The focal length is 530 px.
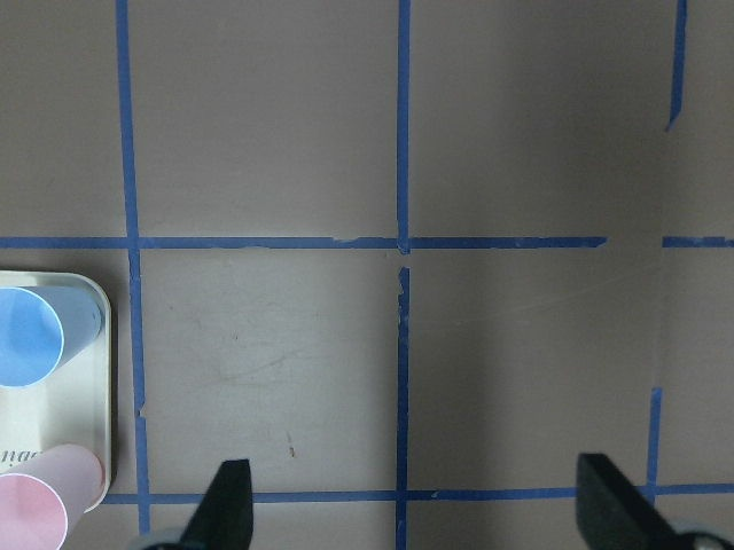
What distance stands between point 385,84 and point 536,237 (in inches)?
7.53

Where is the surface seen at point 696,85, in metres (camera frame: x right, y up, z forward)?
(0.291, 0.171, 0.473)

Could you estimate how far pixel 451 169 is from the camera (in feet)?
1.552

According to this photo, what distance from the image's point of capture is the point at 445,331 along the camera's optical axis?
0.488 m

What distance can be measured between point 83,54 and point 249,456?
1.260 feet

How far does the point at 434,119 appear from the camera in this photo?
46.8 cm

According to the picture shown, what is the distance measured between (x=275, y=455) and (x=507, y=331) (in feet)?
0.800

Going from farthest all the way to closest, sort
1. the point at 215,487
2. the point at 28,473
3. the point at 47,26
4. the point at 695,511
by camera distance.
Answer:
the point at 695,511 > the point at 47,26 > the point at 28,473 > the point at 215,487

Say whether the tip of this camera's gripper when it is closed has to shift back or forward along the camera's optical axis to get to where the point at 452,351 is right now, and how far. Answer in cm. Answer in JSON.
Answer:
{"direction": "forward", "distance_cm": 33.0}

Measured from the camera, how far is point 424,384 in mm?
493

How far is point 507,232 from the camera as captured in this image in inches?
18.92

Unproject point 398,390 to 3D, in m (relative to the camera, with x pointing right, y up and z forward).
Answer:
(0.026, -0.105, 0.493)

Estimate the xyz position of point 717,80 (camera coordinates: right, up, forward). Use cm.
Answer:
(31.0, 17.6, 47.3)

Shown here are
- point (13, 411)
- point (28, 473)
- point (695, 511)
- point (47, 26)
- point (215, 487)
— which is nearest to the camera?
point (215, 487)

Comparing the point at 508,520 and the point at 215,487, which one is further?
the point at 508,520

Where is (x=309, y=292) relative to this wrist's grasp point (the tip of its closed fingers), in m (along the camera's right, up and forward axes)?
(-0.068, 0.043, 0.320)

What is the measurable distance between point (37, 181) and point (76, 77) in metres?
0.096

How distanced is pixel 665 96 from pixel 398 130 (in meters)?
0.240

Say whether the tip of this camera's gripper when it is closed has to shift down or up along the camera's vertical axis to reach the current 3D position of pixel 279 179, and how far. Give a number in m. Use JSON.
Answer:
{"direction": "up", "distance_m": 0.144}

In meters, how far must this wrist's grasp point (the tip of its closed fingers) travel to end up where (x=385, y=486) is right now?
0.369

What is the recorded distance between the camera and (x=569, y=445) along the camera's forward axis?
504mm

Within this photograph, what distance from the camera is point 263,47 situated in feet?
1.500

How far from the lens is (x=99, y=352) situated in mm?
476

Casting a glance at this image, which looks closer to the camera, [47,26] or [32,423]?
[47,26]

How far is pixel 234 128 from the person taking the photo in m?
0.463

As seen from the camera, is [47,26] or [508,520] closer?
[47,26]

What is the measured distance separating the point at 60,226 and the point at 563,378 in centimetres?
47.5
